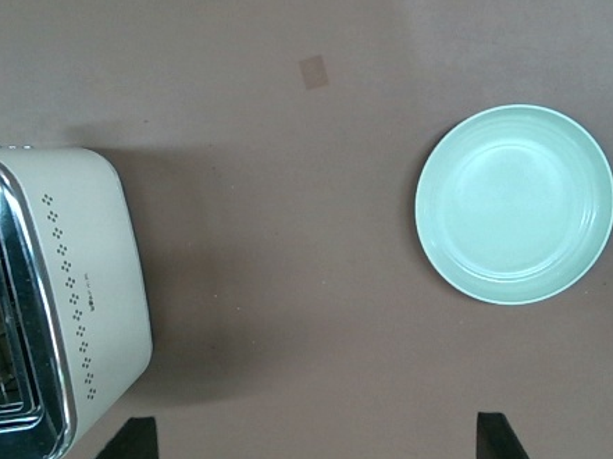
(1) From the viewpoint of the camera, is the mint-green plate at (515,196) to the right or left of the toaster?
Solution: right
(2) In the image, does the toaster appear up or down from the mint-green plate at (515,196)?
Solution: down
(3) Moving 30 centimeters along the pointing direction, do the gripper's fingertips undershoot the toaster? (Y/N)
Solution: N
